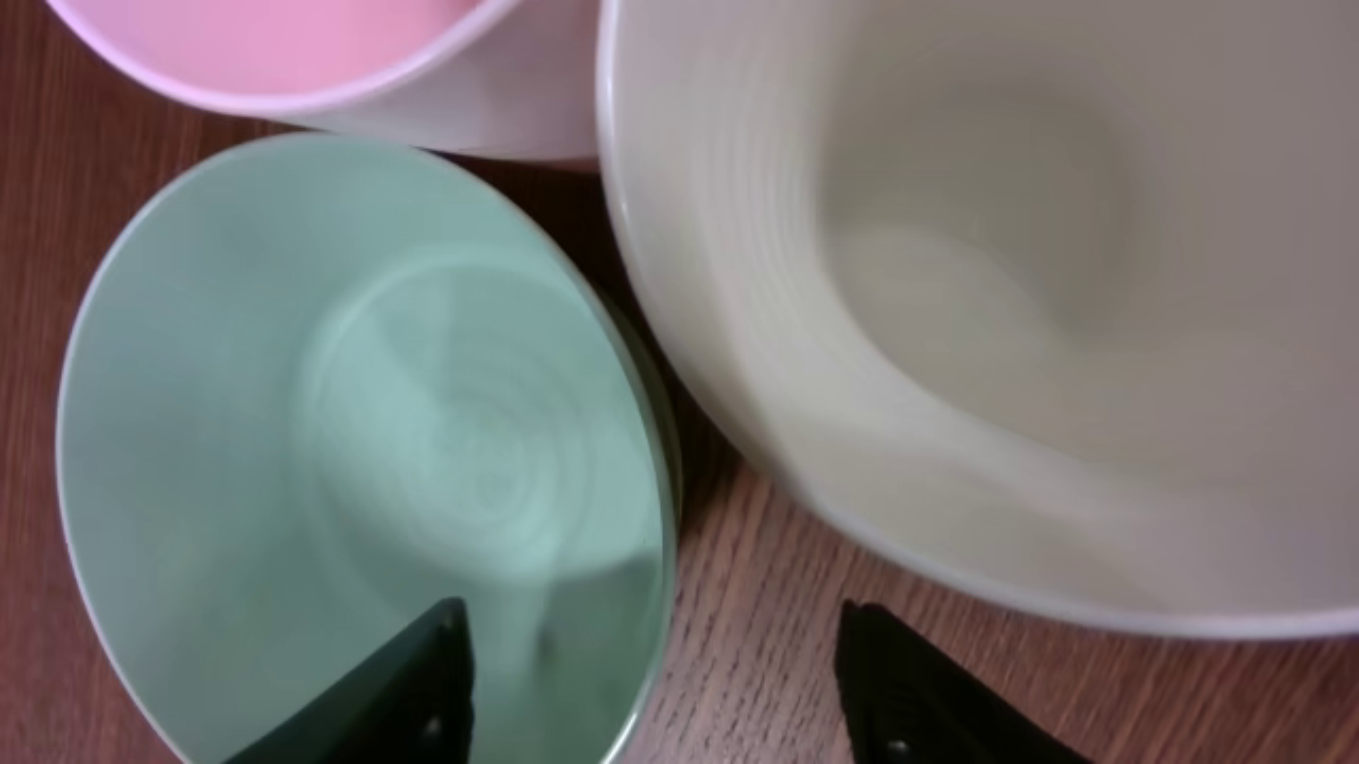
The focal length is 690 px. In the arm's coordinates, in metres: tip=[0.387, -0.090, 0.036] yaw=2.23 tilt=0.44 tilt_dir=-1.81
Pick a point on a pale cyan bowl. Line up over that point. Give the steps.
Pale cyan bowl: pixel (366, 438)
Where the gripper would land: (739, 530)
Error right in the picture: about -0.092 m
Error up in the picture: about 0.014 m
Picture right, in the arm's axes = (cos(yaw), sin(yaw)) = (cos(2.23), sin(2.23)) = (-0.612, 0.790)
Picture up, in the arm's axes = (-sin(yaw), cos(yaw)) = (-0.790, -0.612)
Move = error right * picture right + error up * picture up = -0.092 * (-0.612, 0.790) + 0.014 * (-0.790, -0.612) = (0.045, -0.081) m
Target = tip + move = (0.387, -0.090) + (0.045, -0.081) = (0.432, -0.171) m
Distance to move = sqrt(0.045^2 + (-0.081)^2) = 0.093 m
Lined up to begin with (within 0.02 m)? 0.093 >= 0.02, so no
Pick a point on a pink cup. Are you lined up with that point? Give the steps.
Pink cup: pixel (451, 75)
Where the gripper would land: (739, 530)
Error right in the picture: about -0.010 m
Error up in the picture: about 0.064 m
Picture right, in the arm's axes = (cos(yaw), sin(yaw)) = (cos(2.23), sin(2.23)) = (-0.612, 0.790)
Picture up, in the arm's axes = (-sin(yaw), cos(yaw)) = (-0.790, -0.612)
Move = error right * picture right + error up * picture up = -0.010 * (-0.612, 0.790) + 0.064 * (-0.790, -0.612) = (-0.044, -0.047) m
Target = tip + move = (0.387, -0.090) + (-0.044, -0.047) = (0.343, -0.137) m
Distance to move = sqrt((-0.044)^2 + (-0.047)^2) = 0.064 m
Lined up (within 0.02 m)? 0.064 >= 0.02, so no
